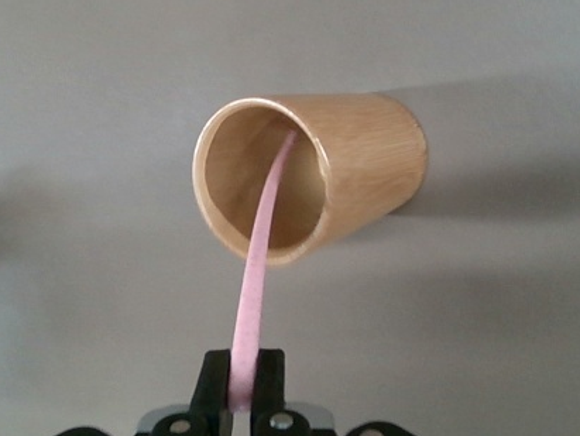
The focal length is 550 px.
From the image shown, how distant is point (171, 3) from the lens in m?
0.411

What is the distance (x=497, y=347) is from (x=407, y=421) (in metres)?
0.087

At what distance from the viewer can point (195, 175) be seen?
0.967ft

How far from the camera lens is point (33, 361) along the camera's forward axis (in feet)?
2.038

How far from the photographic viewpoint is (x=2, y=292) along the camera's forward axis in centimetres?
62.7

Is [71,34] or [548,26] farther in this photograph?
[71,34]

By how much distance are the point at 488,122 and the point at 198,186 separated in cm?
16.8

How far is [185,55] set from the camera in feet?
1.360

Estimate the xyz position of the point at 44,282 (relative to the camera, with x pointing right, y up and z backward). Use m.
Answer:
(-0.261, -0.069, -0.579)

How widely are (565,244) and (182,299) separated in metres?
0.301

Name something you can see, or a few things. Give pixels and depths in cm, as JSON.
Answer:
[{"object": "chopstick", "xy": [256, 292], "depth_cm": 17.9}]

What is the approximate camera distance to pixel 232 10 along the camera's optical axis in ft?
1.258

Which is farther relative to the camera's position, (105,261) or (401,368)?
(105,261)

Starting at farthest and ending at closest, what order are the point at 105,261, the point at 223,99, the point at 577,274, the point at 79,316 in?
the point at 79,316, the point at 105,261, the point at 223,99, the point at 577,274

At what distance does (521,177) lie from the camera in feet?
1.008

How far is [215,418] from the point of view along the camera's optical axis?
128mm

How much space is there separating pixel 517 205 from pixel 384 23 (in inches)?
5.26

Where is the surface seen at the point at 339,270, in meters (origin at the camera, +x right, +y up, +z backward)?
(0.034, -0.036, -0.383)
